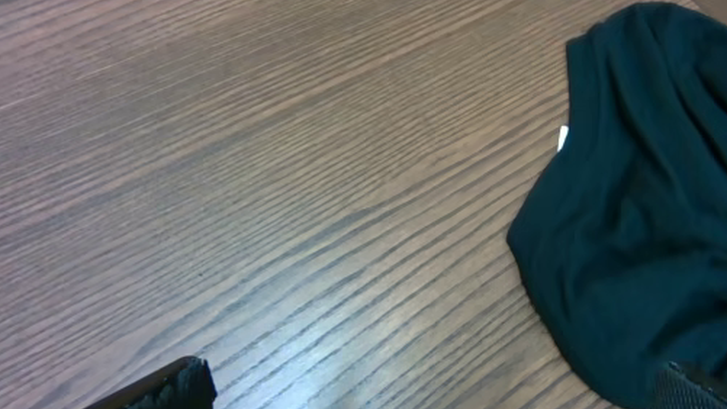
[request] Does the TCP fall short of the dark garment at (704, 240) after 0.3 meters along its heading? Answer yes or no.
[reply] no
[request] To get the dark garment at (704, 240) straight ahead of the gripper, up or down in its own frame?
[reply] down
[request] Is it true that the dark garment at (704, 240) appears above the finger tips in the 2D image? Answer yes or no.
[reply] yes
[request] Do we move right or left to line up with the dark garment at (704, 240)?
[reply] right
